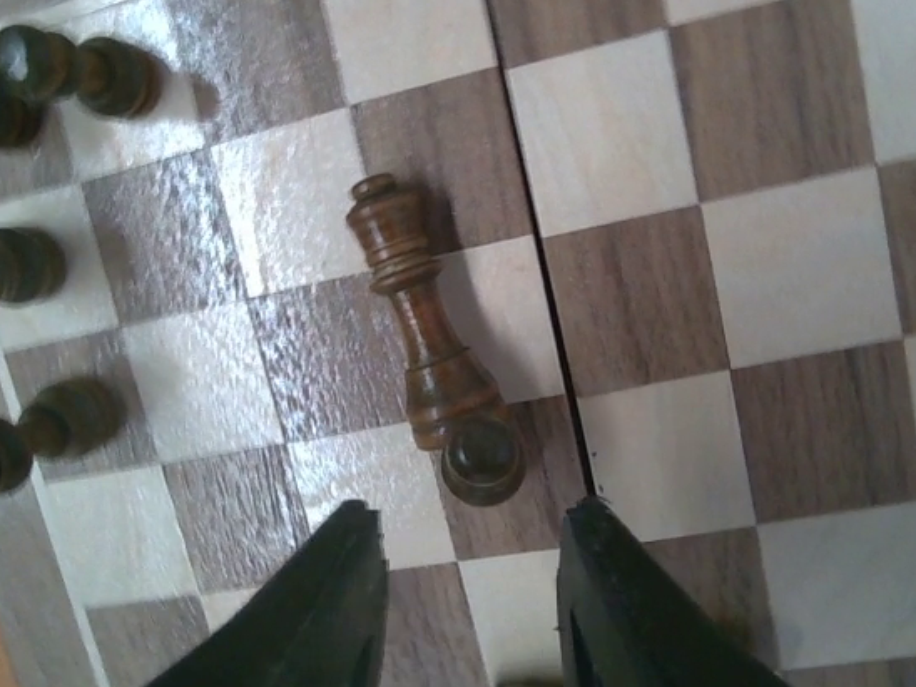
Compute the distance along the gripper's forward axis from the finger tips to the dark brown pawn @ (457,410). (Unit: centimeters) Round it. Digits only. 2
